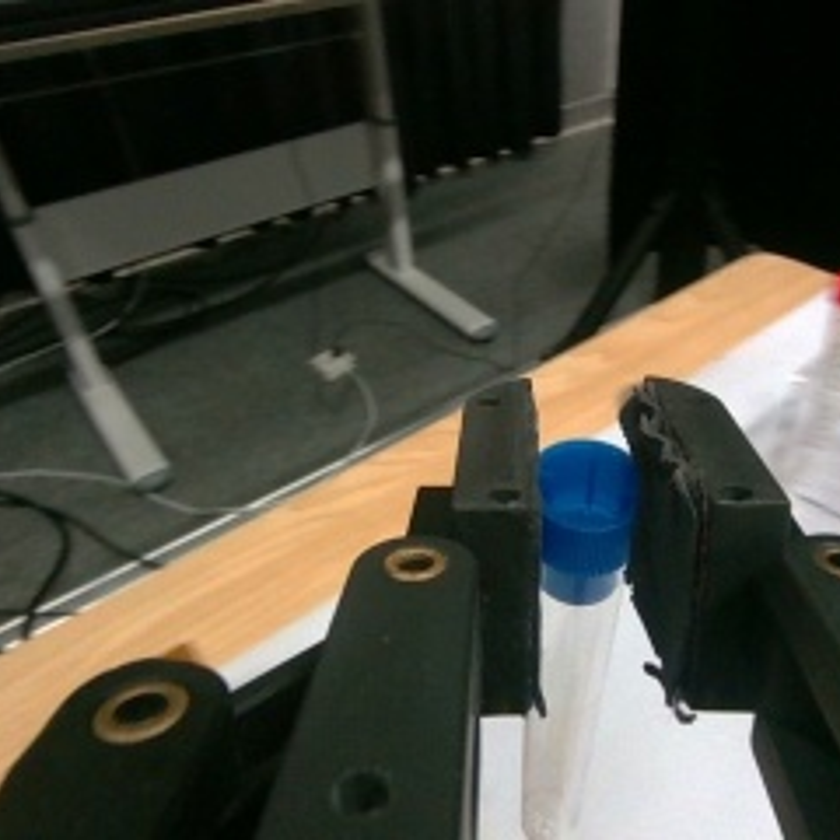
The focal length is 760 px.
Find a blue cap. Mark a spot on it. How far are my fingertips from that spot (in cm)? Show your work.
Where the fingertips would meet: at (579, 471), depth ≈ 11.4 cm
Blue cap: at (589, 477), depth ≈ 9.4 cm
Forward = object depth − fingertip depth = 9.4 − 11.4 = -2.0 cm
Right of the fingertips ≈ 0.0 cm
Down from the fingertips ≈ -0.1 cm
Total distance = √(forward² + right² + down²) = √((-2.0)² + 0.0² + (-0.1)²) = 2.0 cm
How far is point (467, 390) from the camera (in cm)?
154.4
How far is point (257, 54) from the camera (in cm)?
168.2
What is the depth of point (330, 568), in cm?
41.1
